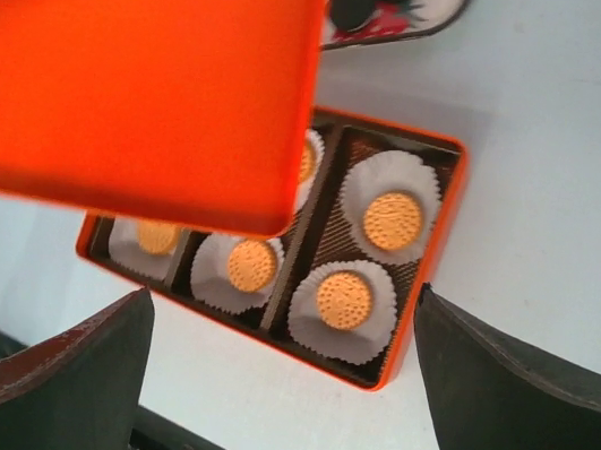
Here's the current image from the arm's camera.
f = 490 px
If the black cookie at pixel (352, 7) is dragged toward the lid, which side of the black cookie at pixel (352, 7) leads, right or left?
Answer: Left
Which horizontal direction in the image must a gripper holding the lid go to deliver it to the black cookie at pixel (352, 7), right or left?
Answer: Right
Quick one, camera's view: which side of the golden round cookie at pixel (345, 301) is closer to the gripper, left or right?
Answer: Left
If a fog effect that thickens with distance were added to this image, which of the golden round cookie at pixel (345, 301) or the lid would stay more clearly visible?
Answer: The lid
